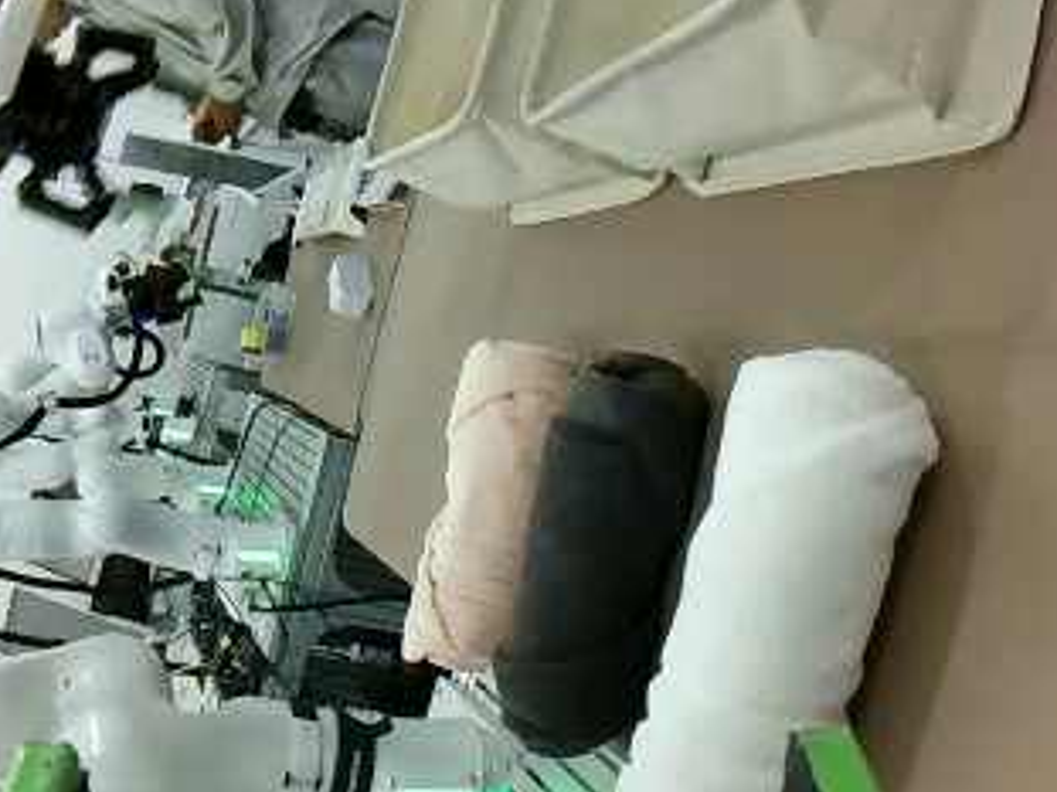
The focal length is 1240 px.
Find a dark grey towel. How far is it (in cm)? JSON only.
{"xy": [630, 433], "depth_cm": 60.0}
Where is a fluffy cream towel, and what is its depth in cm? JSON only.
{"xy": [508, 399], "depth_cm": 76.5}
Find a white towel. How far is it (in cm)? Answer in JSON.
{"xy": [824, 453], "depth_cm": 42.8}
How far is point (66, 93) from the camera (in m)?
0.79
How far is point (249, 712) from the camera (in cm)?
107.3
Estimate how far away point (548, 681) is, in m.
0.61
